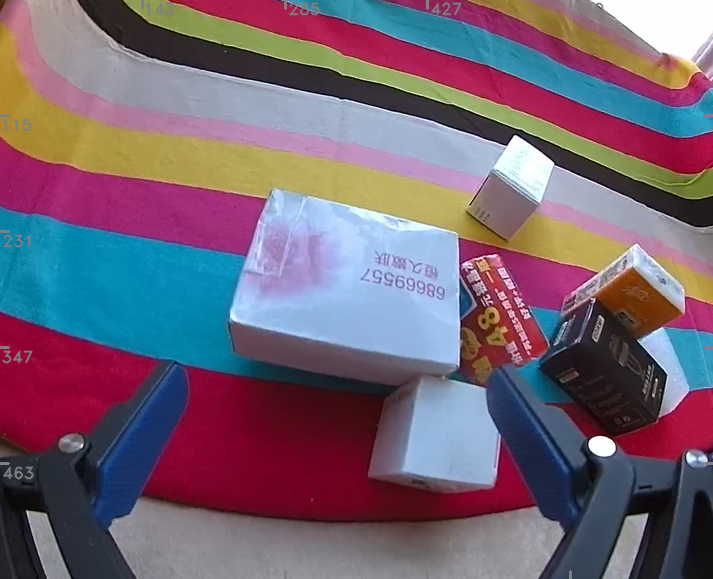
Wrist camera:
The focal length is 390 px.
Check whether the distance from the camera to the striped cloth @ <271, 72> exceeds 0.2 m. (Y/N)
Y.
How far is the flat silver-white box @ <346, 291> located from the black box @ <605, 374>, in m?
0.15 m.
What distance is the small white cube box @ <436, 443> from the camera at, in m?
0.13 m.
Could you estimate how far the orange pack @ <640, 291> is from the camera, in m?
0.17 m.
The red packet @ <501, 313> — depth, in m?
0.17 m.
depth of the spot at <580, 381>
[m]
0.19 m.
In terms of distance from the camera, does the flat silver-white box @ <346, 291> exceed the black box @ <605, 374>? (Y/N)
N.
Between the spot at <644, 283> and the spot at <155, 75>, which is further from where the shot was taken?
The spot at <155, 75>.
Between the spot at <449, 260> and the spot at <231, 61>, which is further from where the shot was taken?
The spot at <231, 61>.
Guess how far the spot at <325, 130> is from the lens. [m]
0.27 m.
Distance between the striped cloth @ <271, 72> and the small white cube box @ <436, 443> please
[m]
0.30 m.
